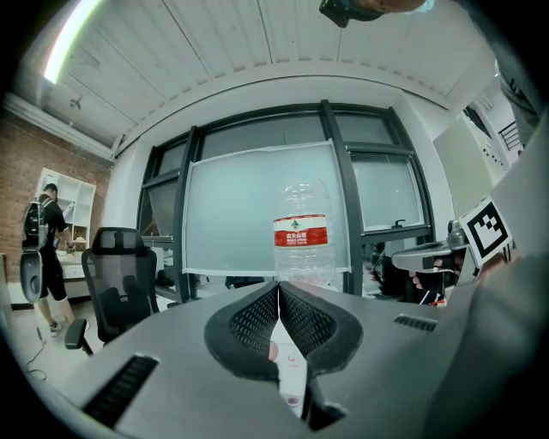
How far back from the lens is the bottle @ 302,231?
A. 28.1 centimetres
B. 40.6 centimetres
B.
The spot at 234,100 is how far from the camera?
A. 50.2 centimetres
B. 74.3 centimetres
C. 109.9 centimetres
C.
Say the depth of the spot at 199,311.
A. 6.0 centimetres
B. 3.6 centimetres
A.
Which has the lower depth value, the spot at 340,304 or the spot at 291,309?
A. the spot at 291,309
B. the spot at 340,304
B.
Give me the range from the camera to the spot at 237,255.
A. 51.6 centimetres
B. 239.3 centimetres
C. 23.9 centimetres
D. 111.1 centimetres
D.
